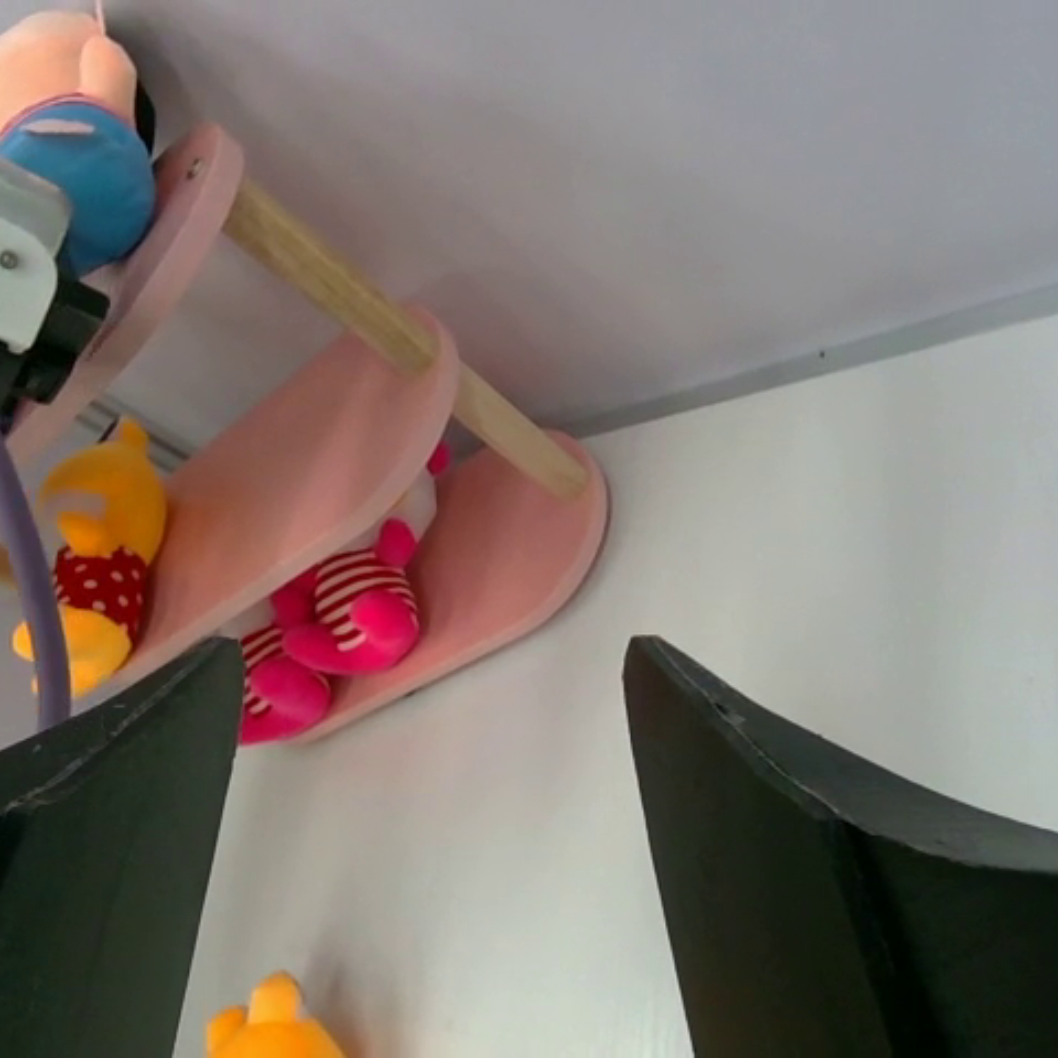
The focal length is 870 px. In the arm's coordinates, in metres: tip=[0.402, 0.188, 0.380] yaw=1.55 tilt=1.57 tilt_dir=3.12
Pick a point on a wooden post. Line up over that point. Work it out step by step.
Wooden post: at (261, 225)
Going straight down, the gripper lands at: (990, 1000)
Error right in the image ≈ -0.140 m
Error up in the image ≈ 0.322 m
Image right, in the arm's axes = (cos(yaw), sin(yaw)) = (cos(1.55), sin(1.55)) = (0.021, 1.000)
Image up, in the arm's axes = (-sin(yaw), cos(yaw)) = (-1.000, 0.021)
Move = error right × image right + error up × image up = -0.140 × (0.021, 1.000) + 0.322 × (-1.000, 0.021) = (-0.325, -0.133) m
Goal = tip + move = (0.402, 0.188) + (-0.325, -0.133) = (0.077, 0.055) m
Distance to move = √((-0.325)² + (-0.133)²) = 0.351 m
Lined up to begin with (within 0.02 m)? 0.351 ≥ 0.02, so no
